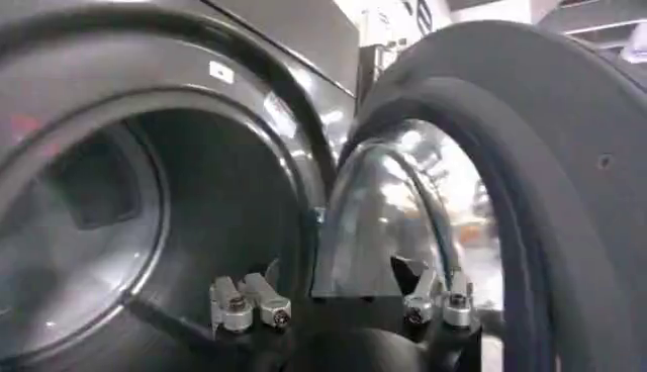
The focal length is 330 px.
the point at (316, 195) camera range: 22.5in
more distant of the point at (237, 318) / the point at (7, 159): the point at (7, 159)
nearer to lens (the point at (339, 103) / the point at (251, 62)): the point at (251, 62)
